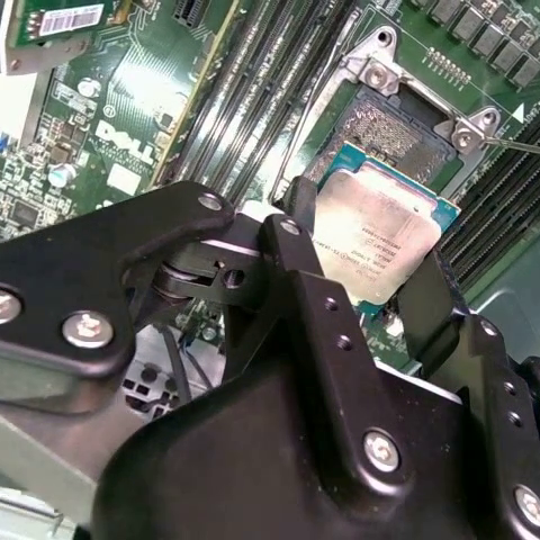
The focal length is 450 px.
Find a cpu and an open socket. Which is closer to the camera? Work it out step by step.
Cpu: at (385, 241), depth ≈ 15.2 cm
Open socket: at (394, 124), depth ≈ 19.1 cm
Compare the depths: 15.2 < 19.1
Closer: cpu
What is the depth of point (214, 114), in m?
0.189
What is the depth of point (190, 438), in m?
0.060
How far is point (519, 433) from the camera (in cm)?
8.4
